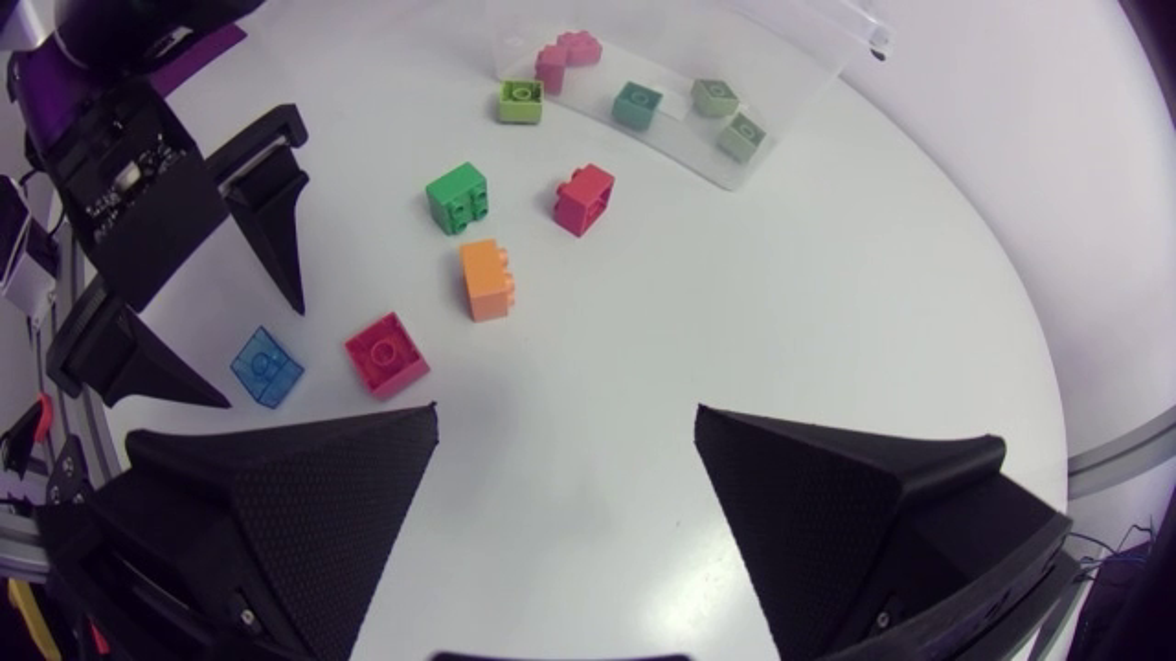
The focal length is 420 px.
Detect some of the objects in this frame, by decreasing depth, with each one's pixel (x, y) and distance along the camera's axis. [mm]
- green toy block: [519, 101]; 285 mm
- green toy block: [634, 107]; 277 mm
- pink toy block: [552, 61]; 277 mm
- pink toy block: [583, 48]; 253 mm
- green toy block: [741, 138]; 248 mm
- red toy block: [583, 199]; 234 mm
- green toy block: [713, 98]; 233 mm
- green toy block: [458, 197]; 226 mm
- orange toy block: [489, 287]; 203 mm
- red toy block: [386, 360]; 200 mm
- clear plastic container: [776, 56]; 181 mm
- blue toy block: [263, 368]; 178 mm

